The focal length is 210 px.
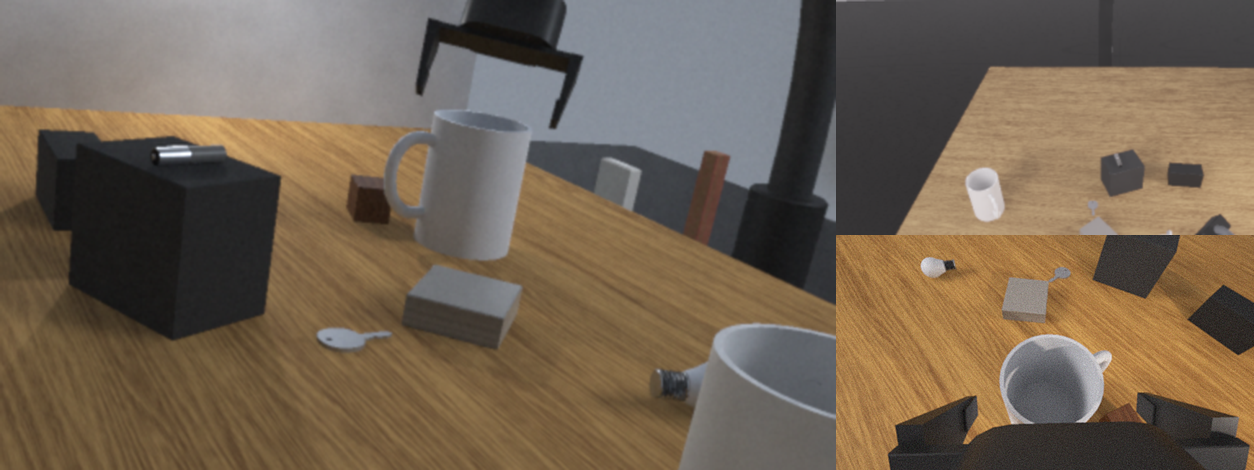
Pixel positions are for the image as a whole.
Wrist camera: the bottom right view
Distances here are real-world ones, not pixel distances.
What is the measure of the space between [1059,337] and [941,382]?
16.9cm

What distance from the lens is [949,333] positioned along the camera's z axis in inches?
11.64

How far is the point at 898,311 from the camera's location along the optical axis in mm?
309

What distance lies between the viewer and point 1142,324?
327 mm

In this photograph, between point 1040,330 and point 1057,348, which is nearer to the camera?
point 1057,348

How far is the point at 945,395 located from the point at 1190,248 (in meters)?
0.54

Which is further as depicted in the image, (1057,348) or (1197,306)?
(1197,306)

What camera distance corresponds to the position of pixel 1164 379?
280mm

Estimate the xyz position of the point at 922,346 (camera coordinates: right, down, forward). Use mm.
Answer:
(-165, -7, 282)

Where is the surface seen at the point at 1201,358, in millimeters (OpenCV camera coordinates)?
(224, 9, 301)

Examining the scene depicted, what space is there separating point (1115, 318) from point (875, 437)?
341 millimetres

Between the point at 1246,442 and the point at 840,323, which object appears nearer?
the point at 1246,442

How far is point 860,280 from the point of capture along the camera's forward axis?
33.6 cm

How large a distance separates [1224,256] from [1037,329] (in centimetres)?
43.5

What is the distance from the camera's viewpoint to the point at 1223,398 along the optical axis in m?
0.27

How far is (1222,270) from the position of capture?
0.41m

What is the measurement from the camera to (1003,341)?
294mm
